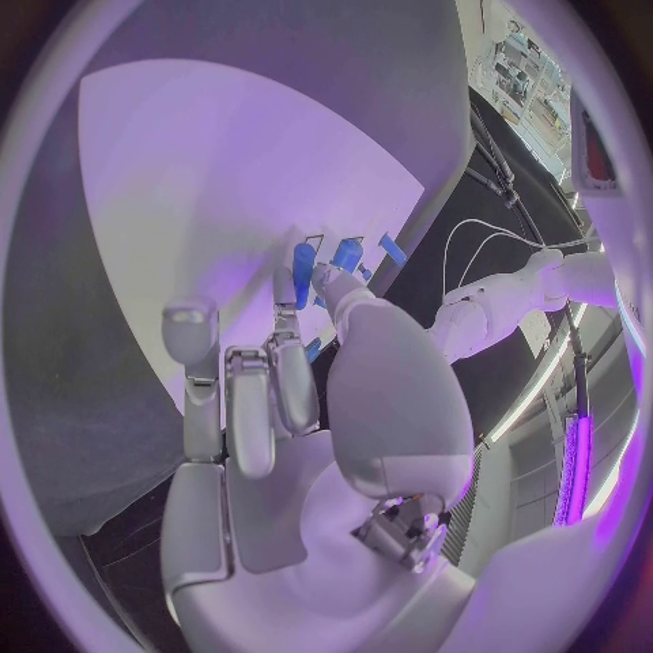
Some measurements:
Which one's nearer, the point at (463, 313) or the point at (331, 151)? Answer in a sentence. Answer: I'd say the point at (331, 151).
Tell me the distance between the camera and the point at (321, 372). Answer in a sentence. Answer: It's about 105.2 centimeters away.
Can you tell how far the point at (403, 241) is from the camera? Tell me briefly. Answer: Roughly 39.9 centimeters.
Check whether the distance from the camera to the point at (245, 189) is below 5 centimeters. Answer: no
